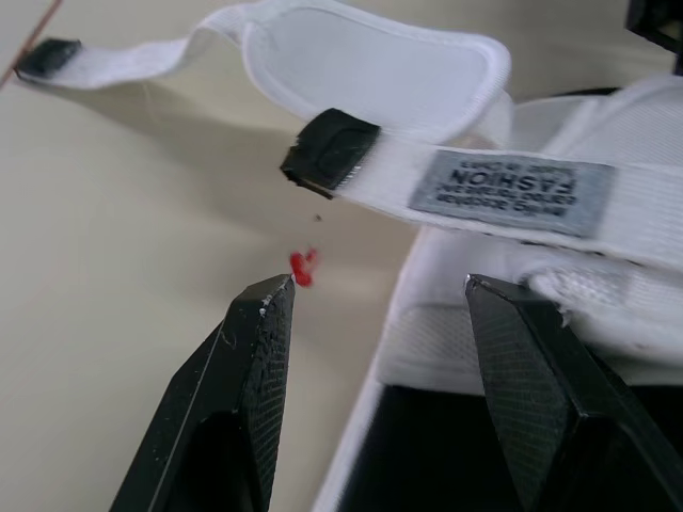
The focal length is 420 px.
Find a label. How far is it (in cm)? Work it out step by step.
Pixel: (513, 191)
Opposite edges: (425, 176), (605, 202)
Apparent size = √((605 - 425)² + (202 - 176)²) = 182 px
Actual size ≈ 3.5 cm
Distance from the camera = focal length × actual size / apparent size = 420 × 3.5 / 182 = 8.1 cm
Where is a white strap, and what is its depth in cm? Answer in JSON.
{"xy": [638, 226], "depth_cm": 7.4}
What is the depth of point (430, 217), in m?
0.09
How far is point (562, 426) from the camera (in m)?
0.06
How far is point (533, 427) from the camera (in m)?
0.07
